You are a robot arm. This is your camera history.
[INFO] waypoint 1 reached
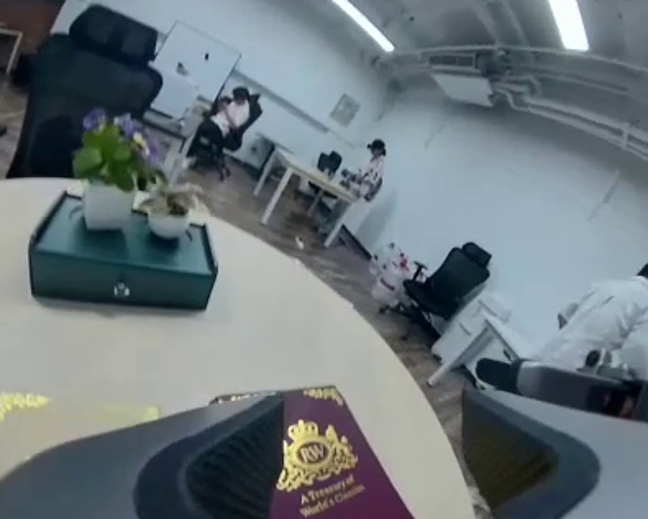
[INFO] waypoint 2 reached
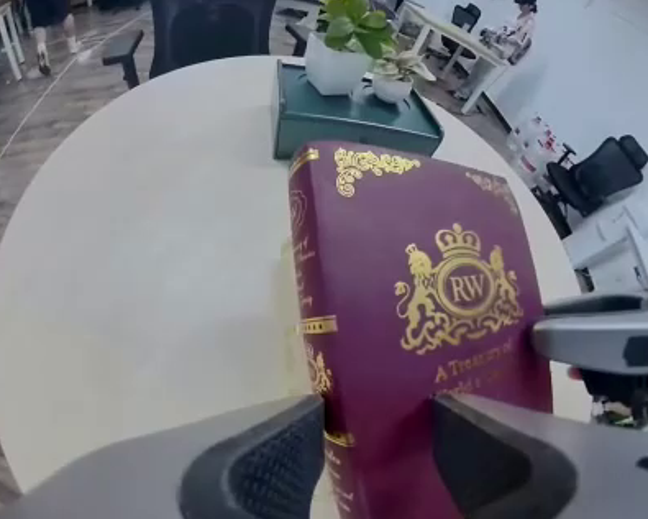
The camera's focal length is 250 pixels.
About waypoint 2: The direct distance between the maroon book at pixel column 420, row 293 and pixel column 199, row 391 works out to 0.21 metres.
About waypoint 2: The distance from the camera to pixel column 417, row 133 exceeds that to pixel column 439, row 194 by 0.22 metres.
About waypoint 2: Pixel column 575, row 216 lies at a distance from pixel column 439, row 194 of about 2.85 metres.
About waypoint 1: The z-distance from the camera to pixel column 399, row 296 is 2.64 metres.
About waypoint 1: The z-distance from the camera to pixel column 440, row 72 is 2.65 metres.
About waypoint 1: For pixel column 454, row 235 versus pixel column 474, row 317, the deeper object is pixel column 454, row 235.
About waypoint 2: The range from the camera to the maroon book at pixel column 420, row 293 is 0.10 metres.
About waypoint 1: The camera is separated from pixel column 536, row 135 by 2.09 metres.
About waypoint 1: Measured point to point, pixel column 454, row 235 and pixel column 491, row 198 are 0.64 metres apart.
